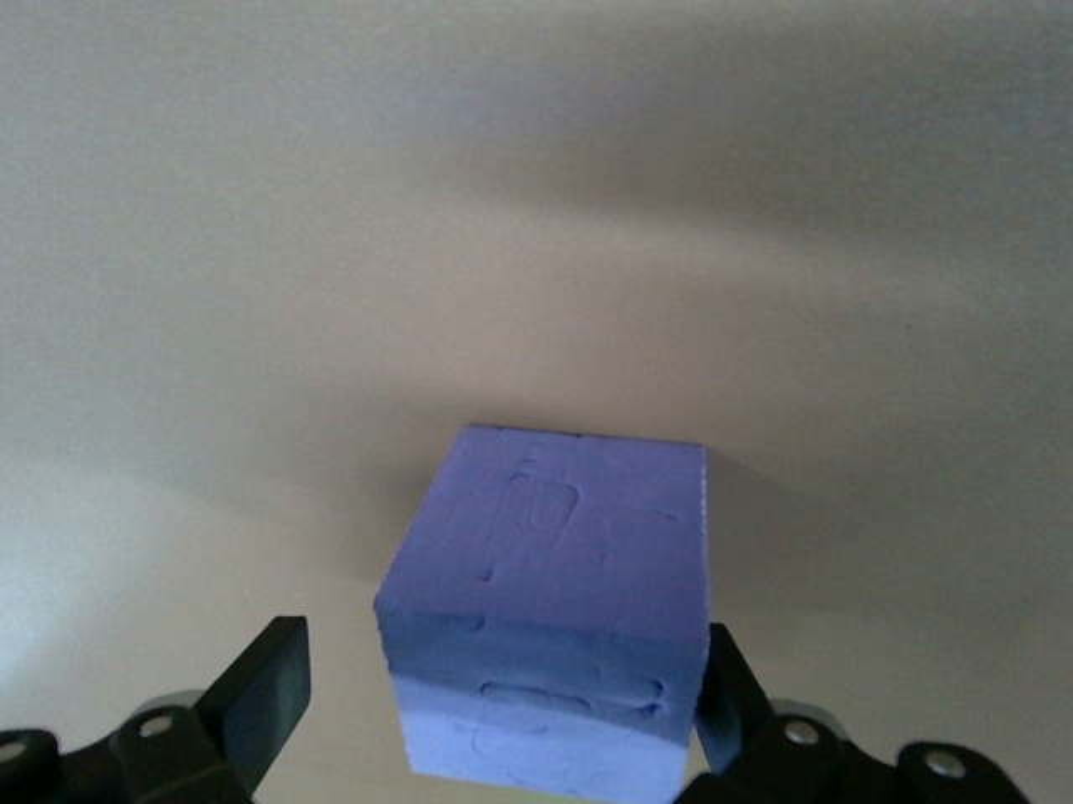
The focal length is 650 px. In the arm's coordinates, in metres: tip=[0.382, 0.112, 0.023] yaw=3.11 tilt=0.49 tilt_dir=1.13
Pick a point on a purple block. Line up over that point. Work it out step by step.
Purple block: pixel (554, 603)
Going straight down, the gripper lands at: (500, 654)
Gap right in the picture ~ 0.019 m
Gap up in the picture ~ 0.048 m
Picture right, in the arm's axes = (cos(yaw), sin(yaw)) = (cos(3.11), sin(3.11)) = (-1.000, 0.032)
Picture up, in the arm's axes = (-sin(yaw), cos(yaw)) = (-0.032, -1.000)
Move = gap right * picture right + gap up * picture up = 0.019 * (-1.000, 0.032) + 0.048 * (-0.032, -1.000) = (-0.021, -0.047) m
Target = tip + move = (0.382, 0.112) + (-0.021, -0.047) = (0.361, 0.065) m
Length of the move = sqrt((-0.021)**2 + (-0.047)**2) = 0.051 m
Lined up already (within 0.02 m)? 0.051 >= 0.02, so no
